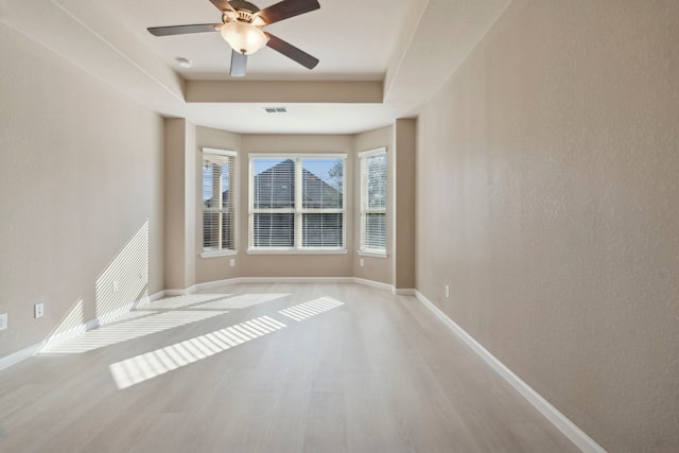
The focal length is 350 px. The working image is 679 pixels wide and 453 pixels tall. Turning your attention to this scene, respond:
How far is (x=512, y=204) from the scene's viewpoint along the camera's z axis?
2434 millimetres

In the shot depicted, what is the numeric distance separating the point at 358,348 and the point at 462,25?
2.79 m

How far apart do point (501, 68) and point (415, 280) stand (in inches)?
133

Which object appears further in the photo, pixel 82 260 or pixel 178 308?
pixel 178 308

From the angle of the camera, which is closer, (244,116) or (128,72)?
(128,72)

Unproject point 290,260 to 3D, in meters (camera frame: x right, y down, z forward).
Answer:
(-0.90, 0.62, 6.41)

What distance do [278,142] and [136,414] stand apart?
199 inches

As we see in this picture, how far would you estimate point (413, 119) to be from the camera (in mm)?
5336

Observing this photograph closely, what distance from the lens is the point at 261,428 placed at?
193 centimetres

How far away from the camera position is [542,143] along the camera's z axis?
2.08 metres

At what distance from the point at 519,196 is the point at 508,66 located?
0.95 meters

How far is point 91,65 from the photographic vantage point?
346cm

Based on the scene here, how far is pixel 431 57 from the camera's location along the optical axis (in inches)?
129

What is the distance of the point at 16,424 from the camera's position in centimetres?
197

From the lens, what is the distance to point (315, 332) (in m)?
3.57

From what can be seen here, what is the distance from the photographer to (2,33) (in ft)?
8.91

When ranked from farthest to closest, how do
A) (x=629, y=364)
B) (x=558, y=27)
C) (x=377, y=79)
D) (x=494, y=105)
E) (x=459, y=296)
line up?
(x=377, y=79), (x=459, y=296), (x=494, y=105), (x=558, y=27), (x=629, y=364)

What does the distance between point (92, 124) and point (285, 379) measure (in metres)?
3.35

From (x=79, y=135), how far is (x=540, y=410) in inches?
178

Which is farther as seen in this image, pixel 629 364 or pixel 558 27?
pixel 558 27

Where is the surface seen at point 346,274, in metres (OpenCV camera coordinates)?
(0.13, 0.87, 6.43)

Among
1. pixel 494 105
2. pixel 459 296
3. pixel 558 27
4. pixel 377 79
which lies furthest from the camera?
pixel 377 79

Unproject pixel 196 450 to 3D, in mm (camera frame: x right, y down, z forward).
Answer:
(-705, 1107, 1738)
